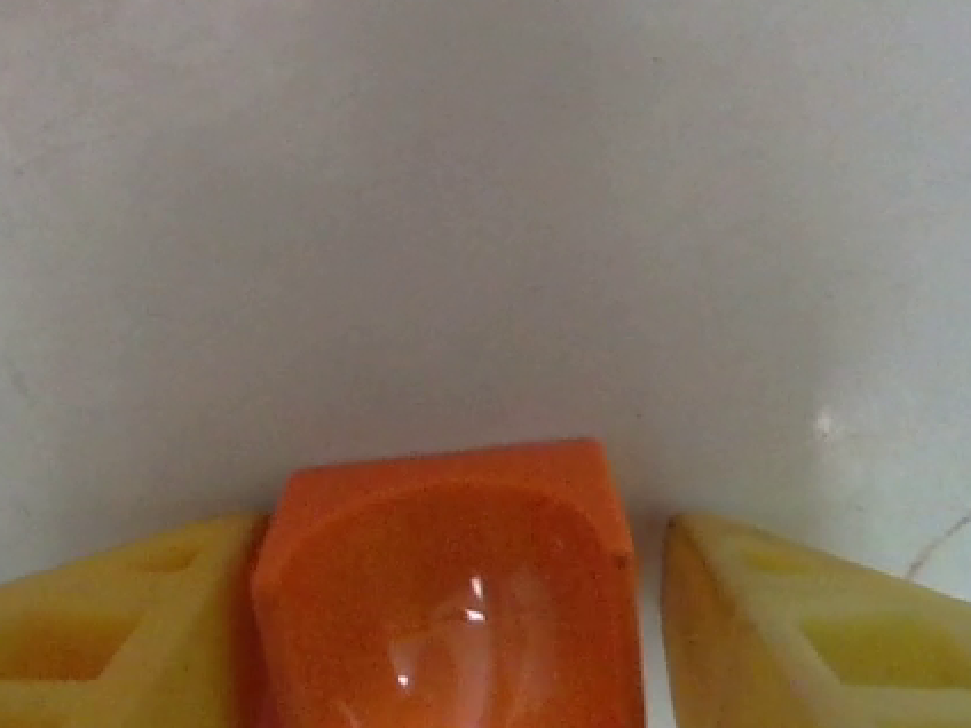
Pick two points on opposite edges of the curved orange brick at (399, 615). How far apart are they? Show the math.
Actual span ≈ 3.3 cm
Endpoints: (253, 615), (635, 615)
Span in pixels = 635 - 253 = 382 px
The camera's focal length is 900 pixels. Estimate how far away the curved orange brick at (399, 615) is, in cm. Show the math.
Distance from the camera = focal length · actual span / span in pixels = 900 · 3.3 / 382 = 7.8 cm
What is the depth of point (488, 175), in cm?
8.4
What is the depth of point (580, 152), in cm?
8.3
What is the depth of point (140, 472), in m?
0.092
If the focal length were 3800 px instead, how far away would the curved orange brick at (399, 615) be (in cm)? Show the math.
Distance from the camera = focal length · actual span / span in pixels = 3800 · 3.3 / 382 = 32.8 cm
